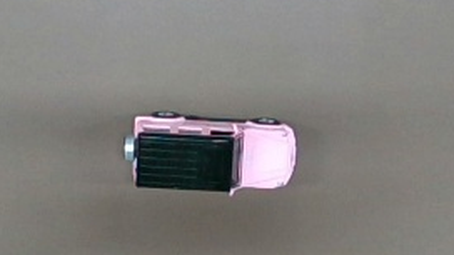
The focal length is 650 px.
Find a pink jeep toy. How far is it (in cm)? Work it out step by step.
Position in the image: (176, 152)
Edge pixels: (124, 148), (294, 159)
Size in the image = √((294 - 124)² + (159 - 148)²) = 170 px
True size ≈ 12.7 cm
Depth = focal length × true size / size in the image = 650 × 12.7 / 170 = 48.6 cm
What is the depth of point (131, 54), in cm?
51.0
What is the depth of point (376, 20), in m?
0.504
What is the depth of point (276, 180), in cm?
48.7
